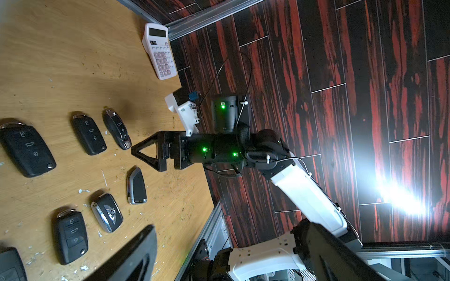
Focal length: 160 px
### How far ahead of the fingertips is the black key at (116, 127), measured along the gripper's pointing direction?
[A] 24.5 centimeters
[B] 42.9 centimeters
A

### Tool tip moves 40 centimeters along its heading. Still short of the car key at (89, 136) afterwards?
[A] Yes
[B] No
B

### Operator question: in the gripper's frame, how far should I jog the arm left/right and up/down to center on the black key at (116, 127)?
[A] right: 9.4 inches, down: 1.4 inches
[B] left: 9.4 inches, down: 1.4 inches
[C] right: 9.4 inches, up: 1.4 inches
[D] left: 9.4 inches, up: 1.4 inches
B

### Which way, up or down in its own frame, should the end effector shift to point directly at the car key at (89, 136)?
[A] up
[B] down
B

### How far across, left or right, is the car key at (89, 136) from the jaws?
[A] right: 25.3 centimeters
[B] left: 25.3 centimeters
B

